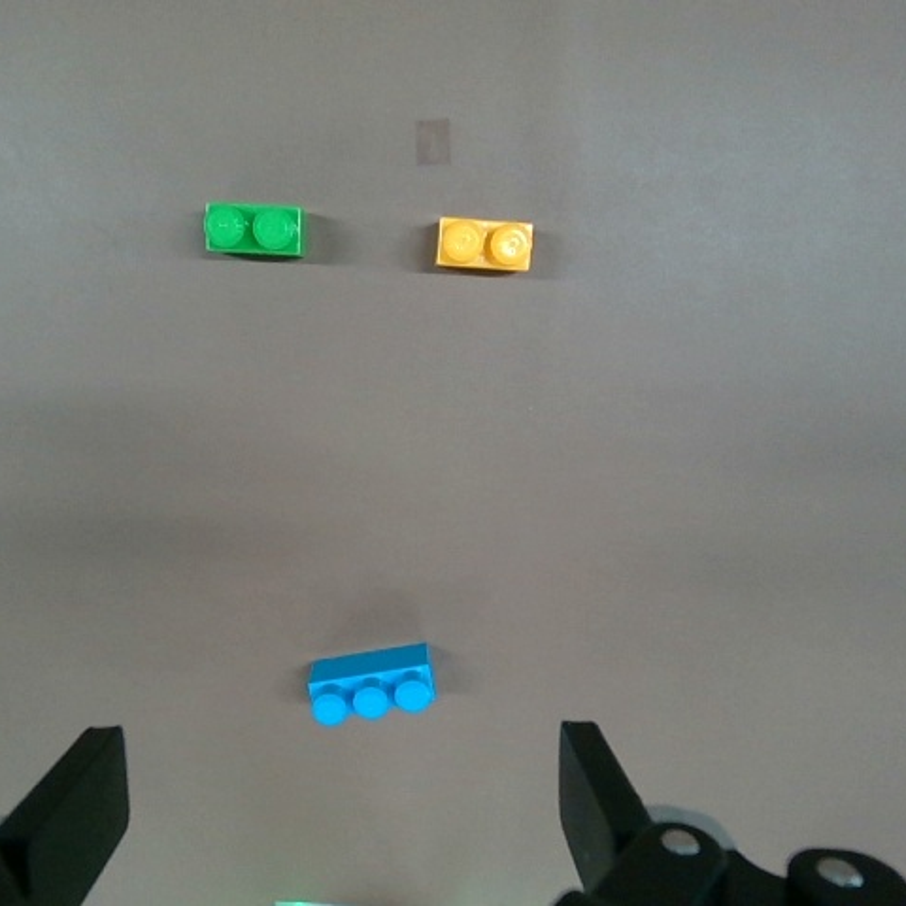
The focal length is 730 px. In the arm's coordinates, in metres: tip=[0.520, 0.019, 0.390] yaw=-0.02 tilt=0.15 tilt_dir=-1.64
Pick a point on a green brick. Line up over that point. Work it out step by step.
Green brick: at (238, 227)
Going straight down, the gripper lands at: (382, 419)
Error right in the image ~ -0.089 m
Error up in the image ~ 0.136 m
Image right, in the arm's axes = (cos(yaw), sin(yaw)) = (cos(-0.02), sin(-0.02)) = (1.000, -0.020)
Image up, in the arm's axes = (-sin(yaw), cos(yaw)) = (0.020, 1.000)
Move = error right * image right + error up * image up = -0.089 * (1.000, -0.020) + 0.136 * (0.020, 1.000) = (-0.086, 0.138) m
Goal = tip + move = (0.520, 0.019) + (-0.086, 0.138) = (0.434, 0.157) m
Length of the move = sqrt((-0.086)**2 + 0.138**2) = 0.163 m
Lined up already (within 0.02 m)? 0.163 >= 0.02, so no
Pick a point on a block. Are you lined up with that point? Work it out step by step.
Block: at (369, 684)
Going straight down, the gripper lands at: (382, 419)
Error right in the image ~ -0.014 m
Error up in the image ~ -0.196 m
Image right, in the arm's axes = (cos(yaw), sin(yaw)) = (cos(-0.02), sin(-0.02)) = (1.000, -0.020)
Image up, in the arm's axes = (-sin(yaw), cos(yaw)) = (0.020, 1.000)
Move = error right * image right + error up * image up = -0.014 * (1.000, -0.020) + (-0.196) * (0.020, 1.000) = (-0.018, -0.196) m
Goal = tip + move = (0.520, 0.019) + (-0.018, -0.196) = (0.502, -0.177) m
Length of the move = sqrt((-0.018)**2 + (-0.196)**2) = 0.197 m
Lined up (within 0.02 m)? 0.197 >= 0.02, so no
